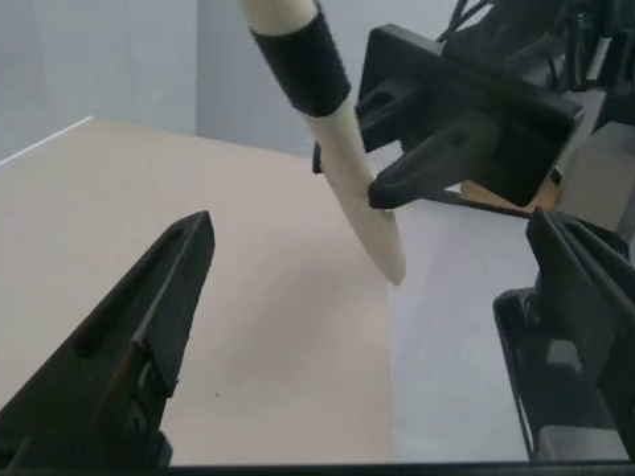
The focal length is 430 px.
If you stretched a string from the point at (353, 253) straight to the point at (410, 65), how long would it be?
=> Approximately 17 in
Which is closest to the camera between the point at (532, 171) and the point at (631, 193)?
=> The point at (532, 171)
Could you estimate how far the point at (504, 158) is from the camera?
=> Approximately 9 in
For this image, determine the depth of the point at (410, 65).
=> Approximately 10 in
